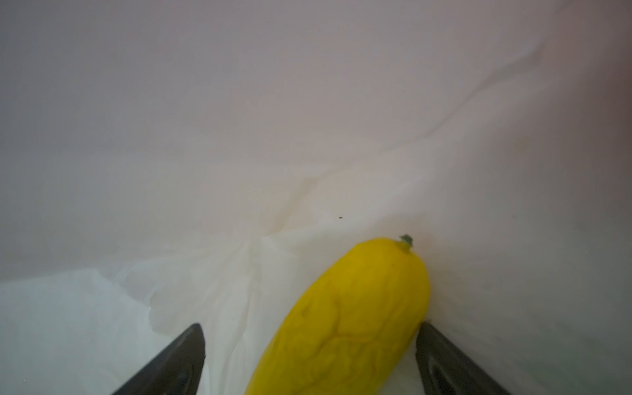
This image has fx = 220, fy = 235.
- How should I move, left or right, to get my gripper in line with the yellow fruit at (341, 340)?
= right
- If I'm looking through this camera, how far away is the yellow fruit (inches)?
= 3
